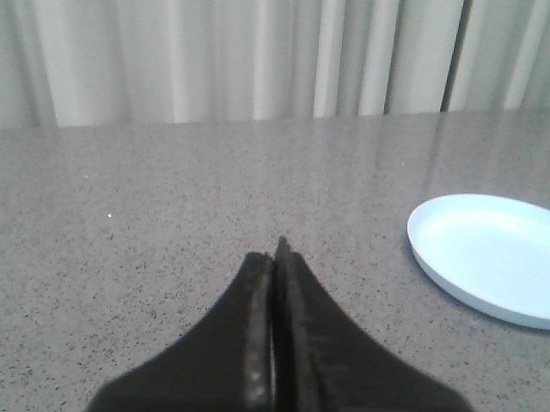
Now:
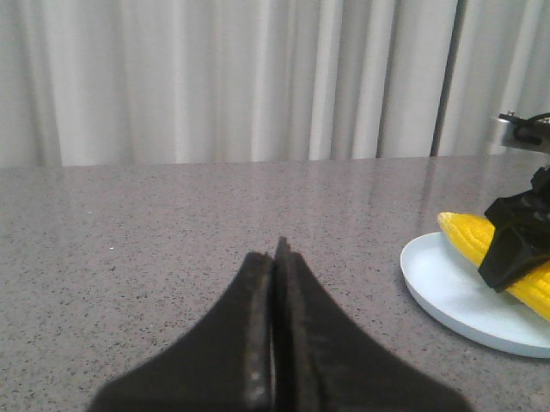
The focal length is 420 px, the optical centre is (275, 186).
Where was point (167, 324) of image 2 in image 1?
[167, 296]
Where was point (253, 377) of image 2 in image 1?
on the gripper
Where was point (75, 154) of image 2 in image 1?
[69, 114]
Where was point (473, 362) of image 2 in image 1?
[481, 334]
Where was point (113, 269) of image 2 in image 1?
[111, 237]
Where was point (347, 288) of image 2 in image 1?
[352, 257]
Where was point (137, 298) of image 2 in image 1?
[136, 268]
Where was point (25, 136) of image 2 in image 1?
[17, 96]
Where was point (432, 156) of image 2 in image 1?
[443, 111]
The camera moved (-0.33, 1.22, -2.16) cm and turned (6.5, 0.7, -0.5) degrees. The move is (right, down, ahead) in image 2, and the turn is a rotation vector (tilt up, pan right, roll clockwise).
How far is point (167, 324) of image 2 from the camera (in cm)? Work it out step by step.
Same point in image 1: (167, 296)
Lens distortion: small
Without the rotation = (167, 296) rotated by (-6.5, -0.7, 0.5) degrees = (156, 348)
Shift in y = 348 - 324 = 24 px
Pixels from centre = 348 - 186 = 162 px
Depth = (focal length * move down - pixels from centre * move ahead) / shift = (420 * 1.22 - 162 * (-2.16)) / 24 = (512.4 - (-349.92)) / 24 = 862.32 / 24 = 35.9 cm
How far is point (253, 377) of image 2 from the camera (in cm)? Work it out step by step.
Same point in image 1: it moves with the camera, so can't triangulate
Estimated depth: about 6.1 cm
